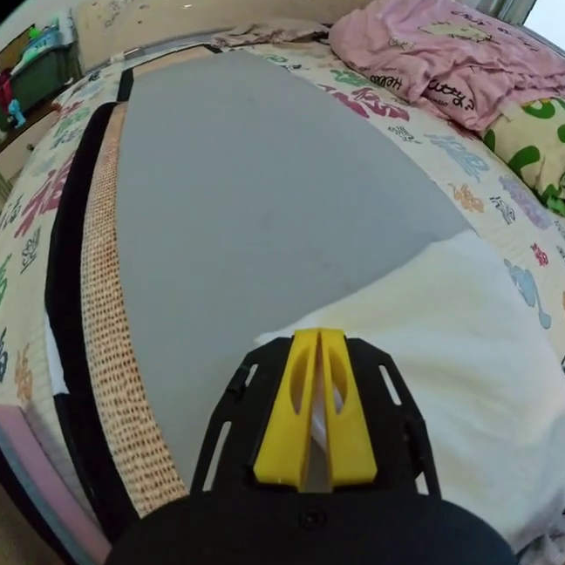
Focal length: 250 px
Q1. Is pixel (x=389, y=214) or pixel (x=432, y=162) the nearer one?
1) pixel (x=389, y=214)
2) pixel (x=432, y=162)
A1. 1

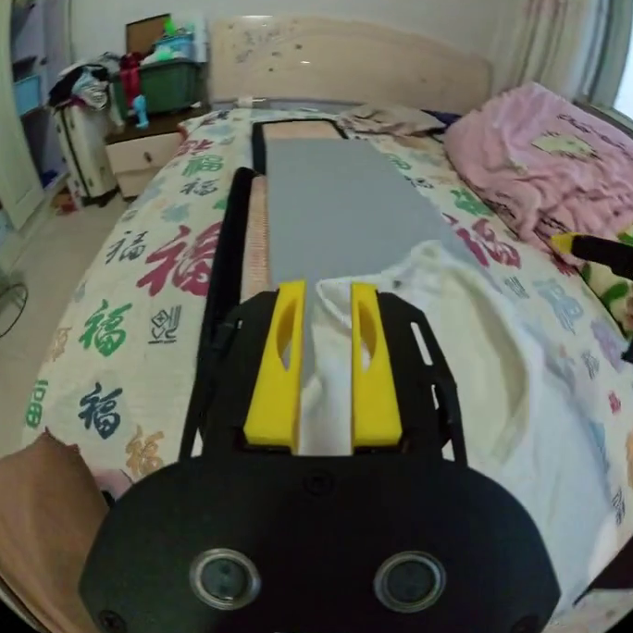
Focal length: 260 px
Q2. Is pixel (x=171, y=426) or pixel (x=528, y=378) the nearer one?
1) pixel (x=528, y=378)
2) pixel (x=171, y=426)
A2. 2

